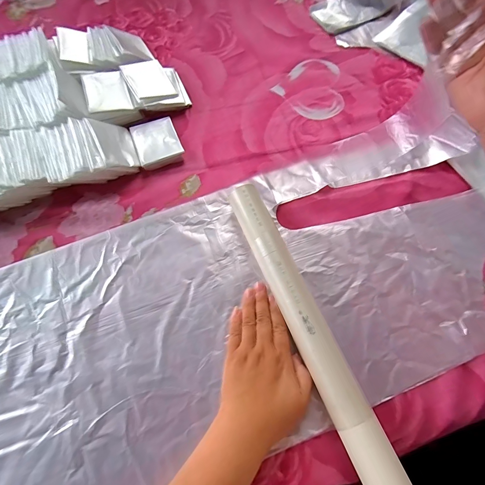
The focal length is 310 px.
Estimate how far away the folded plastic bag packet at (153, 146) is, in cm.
45.5
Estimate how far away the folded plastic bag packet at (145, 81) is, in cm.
48.4
